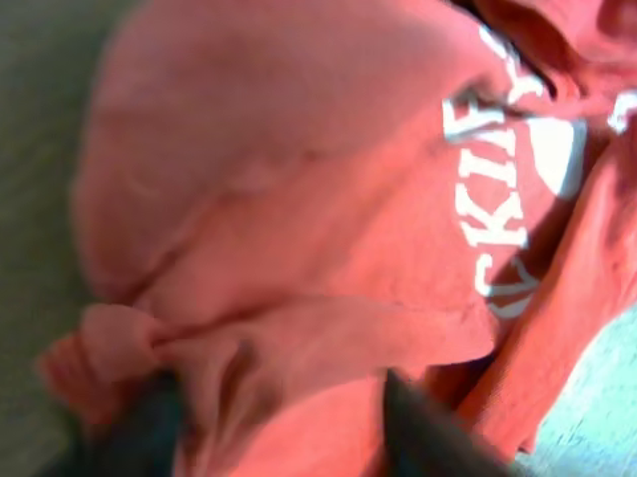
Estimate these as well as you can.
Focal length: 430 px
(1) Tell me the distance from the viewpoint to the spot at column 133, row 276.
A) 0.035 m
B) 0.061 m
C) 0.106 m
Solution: C)
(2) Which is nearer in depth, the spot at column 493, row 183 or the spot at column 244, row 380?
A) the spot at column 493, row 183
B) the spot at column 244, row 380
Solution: B)
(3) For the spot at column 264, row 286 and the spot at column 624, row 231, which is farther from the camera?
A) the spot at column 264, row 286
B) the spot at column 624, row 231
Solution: B)
